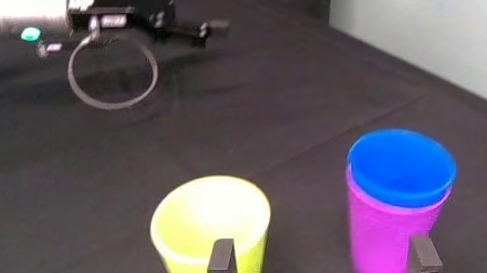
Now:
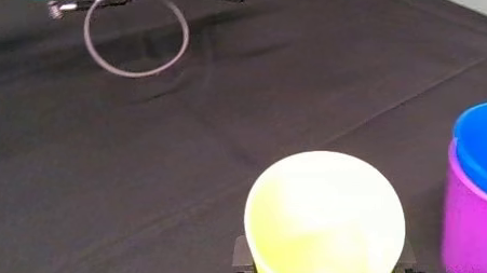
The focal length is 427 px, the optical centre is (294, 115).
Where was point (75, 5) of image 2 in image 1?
[60, 46]
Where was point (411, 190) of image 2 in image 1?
[334, 205]
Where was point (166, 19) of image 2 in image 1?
[140, 60]
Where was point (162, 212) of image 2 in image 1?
[127, 220]
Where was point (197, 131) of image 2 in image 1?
[160, 155]
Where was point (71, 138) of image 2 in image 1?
[50, 159]
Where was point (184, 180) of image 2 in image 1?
[147, 195]
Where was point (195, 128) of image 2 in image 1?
[159, 153]
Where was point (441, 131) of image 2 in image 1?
hidden
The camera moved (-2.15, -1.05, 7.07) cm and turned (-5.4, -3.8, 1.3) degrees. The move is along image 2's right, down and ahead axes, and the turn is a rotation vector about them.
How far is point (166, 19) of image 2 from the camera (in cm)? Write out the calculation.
Match in image 1: (140, 60)
Lens distortion: small
With the camera's turn undone = (140, 60) rotated by (5.4, 3.8, -1.3) degrees = (167, 23)
Disparity in y = 23 − 19 = 4 px, too small to triangulate
Estimated depth ≈ 51.3 cm
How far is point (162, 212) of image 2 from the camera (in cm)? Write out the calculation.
Match in image 1: (127, 220)
Lens distortion: small
With the camera's turn undone = (127, 220) rotated by (5.4, 3.8, -1.3) degrees = (163, 180)
Disparity in y = 180 − 212 = -32 px
Pixels from centre = 180 − 115 = 65 px
Depth = (focal length × move down − pixels from centre × move ahead) ÷ disparity = (427 × (-1.05) − 65 × 7.07) ÷ (-32) = (-448.35 − 459.55) ÷ (-32) = -907.9 ÷ (-32) = 28.4 cm
